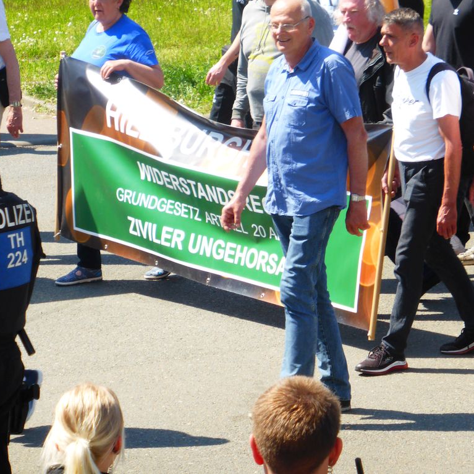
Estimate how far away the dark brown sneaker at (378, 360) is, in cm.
1961.9
